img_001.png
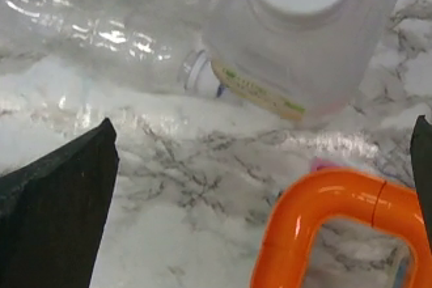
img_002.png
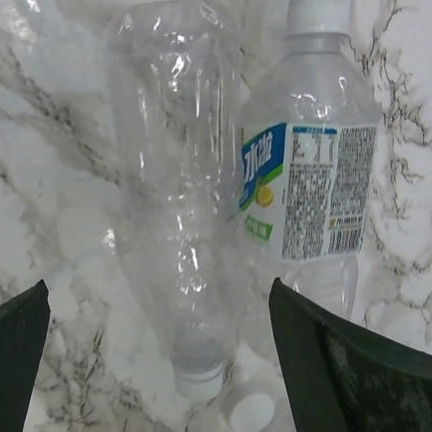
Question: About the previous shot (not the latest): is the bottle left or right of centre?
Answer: right

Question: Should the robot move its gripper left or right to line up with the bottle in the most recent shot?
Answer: right

